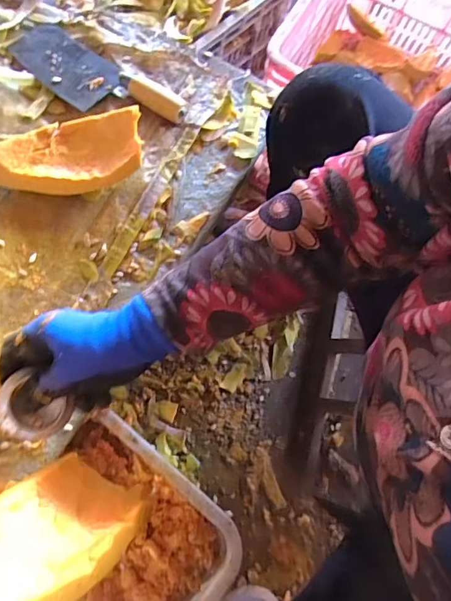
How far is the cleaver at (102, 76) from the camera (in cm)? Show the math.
Endpoints: (20, 36), (179, 122)
True span ≈ 24.1 cm
Apparent span = √((179 − 20)² + (122 − 36)²) = 181 px
Focal length ≈ 460 px
Distance from the camera = focal length × true span ÷ apparent span = 460 × 24.1 ÷ 181 = 61.2 cm
